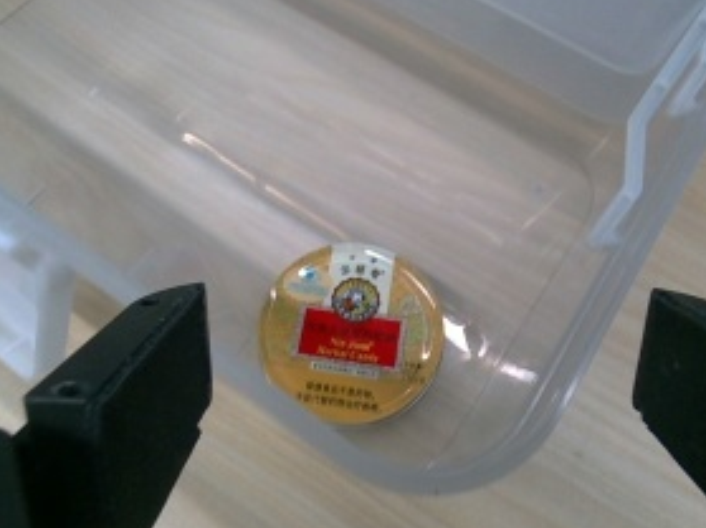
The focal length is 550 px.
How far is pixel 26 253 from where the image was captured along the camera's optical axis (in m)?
0.14

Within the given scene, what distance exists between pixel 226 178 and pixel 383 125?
8.0 cm

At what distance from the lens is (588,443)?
214 mm

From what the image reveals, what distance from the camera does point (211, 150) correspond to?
26.5 cm

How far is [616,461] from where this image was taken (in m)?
0.21

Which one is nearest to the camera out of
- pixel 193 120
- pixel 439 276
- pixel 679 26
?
pixel 679 26

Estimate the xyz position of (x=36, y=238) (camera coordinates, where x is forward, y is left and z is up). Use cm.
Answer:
(13.9, 7.9, 0.6)

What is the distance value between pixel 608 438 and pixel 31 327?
214 millimetres

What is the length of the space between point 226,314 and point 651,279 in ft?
0.62

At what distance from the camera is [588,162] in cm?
26.4

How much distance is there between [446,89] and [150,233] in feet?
0.53

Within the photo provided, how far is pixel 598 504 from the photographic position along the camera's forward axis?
0.673ft

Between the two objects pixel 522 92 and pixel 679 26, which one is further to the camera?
pixel 522 92

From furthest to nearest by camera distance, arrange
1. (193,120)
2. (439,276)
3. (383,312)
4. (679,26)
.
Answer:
1. (193,120)
2. (439,276)
3. (383,312)
4. (679,26)

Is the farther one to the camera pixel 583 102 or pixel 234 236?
pixel 583 102

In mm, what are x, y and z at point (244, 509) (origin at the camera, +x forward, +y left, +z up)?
(204, 40, -92)

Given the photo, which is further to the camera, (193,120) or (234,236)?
(193,120)

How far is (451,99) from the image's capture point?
0.28 m

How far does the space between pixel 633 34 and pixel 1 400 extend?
0.25 meters

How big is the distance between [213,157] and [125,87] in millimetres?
64

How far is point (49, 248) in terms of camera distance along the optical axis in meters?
0.14

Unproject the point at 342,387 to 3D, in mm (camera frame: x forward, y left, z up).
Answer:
(199, 3, -45)

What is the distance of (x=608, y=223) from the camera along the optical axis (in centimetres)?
15.4
